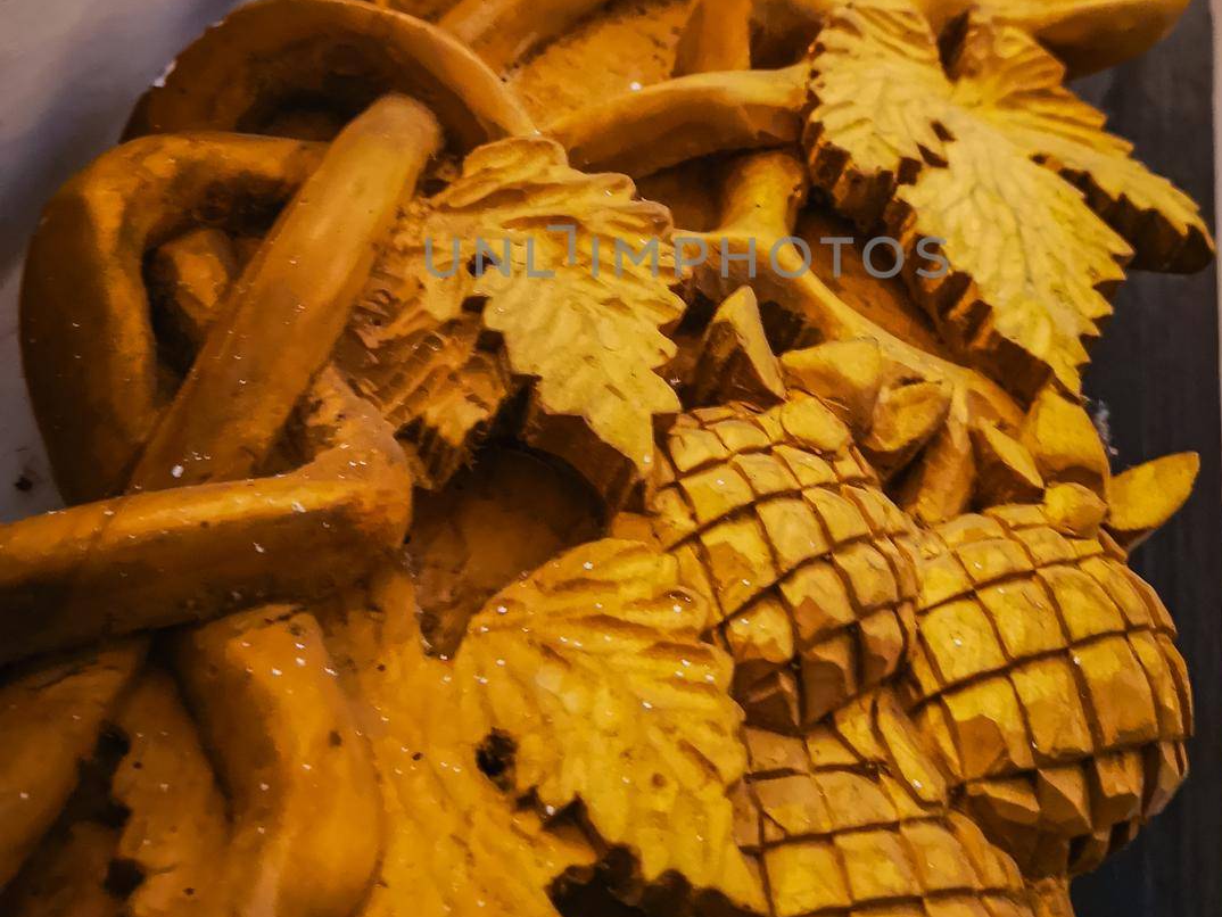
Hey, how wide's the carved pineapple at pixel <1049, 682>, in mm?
79 millimeters
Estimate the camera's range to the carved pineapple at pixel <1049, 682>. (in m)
0.386 meters
